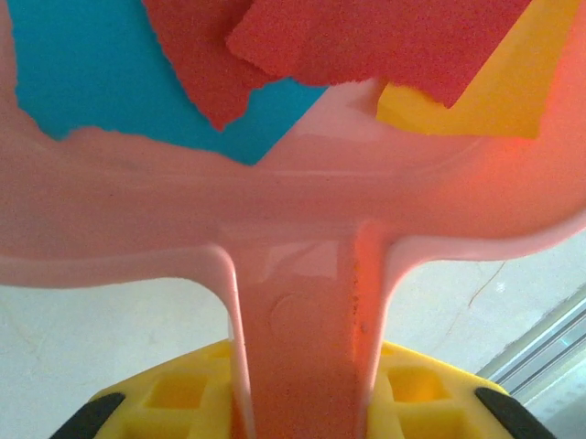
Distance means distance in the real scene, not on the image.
1. What is the Euclidean distance between the point at [265, 145] and the point at [464, 86]? Tell me briefly.
Looks like 4.7 cm.
2. From the camera, how far is the point at [464, 86]? Tell me briefly.
Depth: 8.1 cm.
3. camera to the dustpan at [303, 210] distance pls
Tell me briefly.
7.2 cm, roughly.
